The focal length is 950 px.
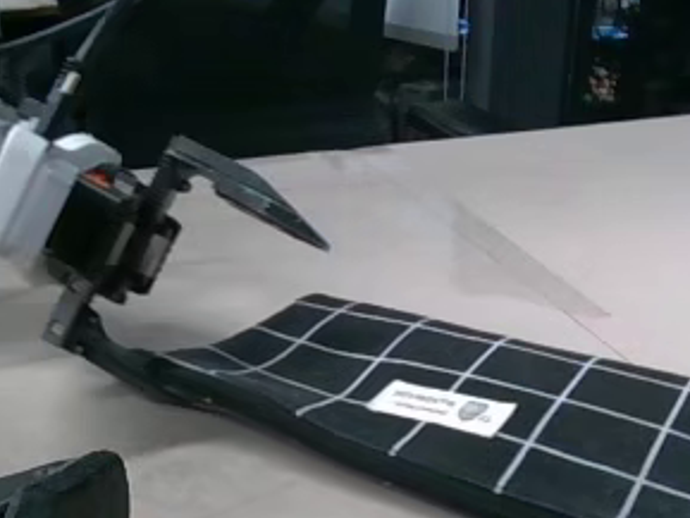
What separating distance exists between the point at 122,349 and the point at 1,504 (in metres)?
0.33

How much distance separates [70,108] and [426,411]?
177mm

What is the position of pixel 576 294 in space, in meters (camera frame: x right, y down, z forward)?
(0.124, 0.020, 0.510)

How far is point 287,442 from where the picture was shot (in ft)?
1.19

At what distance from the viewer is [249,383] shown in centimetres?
38.0

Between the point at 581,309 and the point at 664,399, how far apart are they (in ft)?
0.41

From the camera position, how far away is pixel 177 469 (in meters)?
0.35

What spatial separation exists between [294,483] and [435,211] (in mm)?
342

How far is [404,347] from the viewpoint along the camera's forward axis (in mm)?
416

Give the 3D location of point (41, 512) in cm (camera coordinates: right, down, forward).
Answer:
(-2.5, 2.1, 7.4)

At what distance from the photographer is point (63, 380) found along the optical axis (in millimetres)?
415

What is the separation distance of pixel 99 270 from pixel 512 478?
0.17 m

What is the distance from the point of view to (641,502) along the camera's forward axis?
304 mm

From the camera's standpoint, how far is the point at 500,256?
0.57 meters

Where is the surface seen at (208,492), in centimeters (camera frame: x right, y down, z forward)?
(-4.9, 8.5, 33.3)

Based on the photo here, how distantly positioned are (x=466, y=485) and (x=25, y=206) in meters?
0.18

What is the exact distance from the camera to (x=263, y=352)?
1.364 ft

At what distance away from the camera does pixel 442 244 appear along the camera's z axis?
586 millimetres
